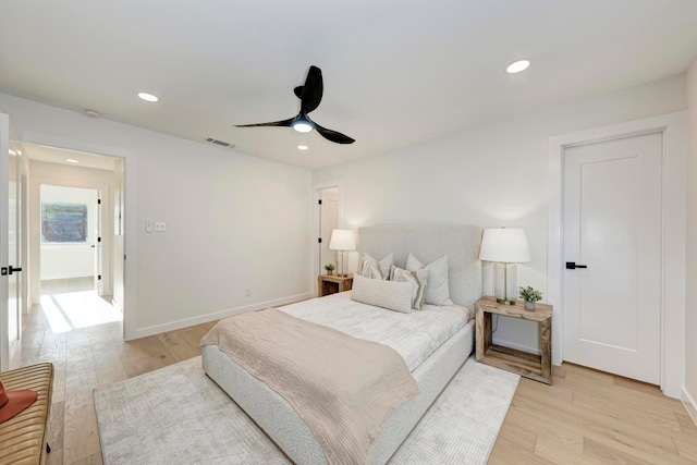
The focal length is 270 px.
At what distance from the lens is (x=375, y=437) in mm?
1282

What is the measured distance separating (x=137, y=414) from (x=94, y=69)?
100 inches

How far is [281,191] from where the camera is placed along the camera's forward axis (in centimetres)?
472

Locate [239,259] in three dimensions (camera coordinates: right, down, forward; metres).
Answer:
(-1.68, 0.42, 4.20)

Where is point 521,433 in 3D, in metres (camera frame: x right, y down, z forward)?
(1.11, 1.30, 1.76)

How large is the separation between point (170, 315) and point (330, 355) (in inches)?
115

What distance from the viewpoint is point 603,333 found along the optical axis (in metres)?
2.49

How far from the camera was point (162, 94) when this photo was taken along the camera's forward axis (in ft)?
7.95

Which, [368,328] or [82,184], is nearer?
[368,328]

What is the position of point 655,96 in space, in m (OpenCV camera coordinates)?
(2.46, -1.09, 2.20)

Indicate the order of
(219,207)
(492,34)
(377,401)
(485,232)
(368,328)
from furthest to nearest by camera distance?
(219,207), (485,232), (368,328), (492,34), (377,401)

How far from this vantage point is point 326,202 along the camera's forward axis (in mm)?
5336

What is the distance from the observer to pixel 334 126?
3.11 meters

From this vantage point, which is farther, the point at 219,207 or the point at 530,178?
the point at 219,207

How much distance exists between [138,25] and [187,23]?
0.99ft

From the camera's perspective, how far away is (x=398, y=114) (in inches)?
110

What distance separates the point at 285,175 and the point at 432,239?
2.80 meters

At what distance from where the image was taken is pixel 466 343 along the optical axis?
8.56 feet

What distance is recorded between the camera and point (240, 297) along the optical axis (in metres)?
4.21

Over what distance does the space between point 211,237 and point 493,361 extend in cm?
375

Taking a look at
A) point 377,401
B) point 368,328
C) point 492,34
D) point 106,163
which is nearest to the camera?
point 377,401

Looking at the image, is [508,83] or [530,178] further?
[530,178]

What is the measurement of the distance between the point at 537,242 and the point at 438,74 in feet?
6.11
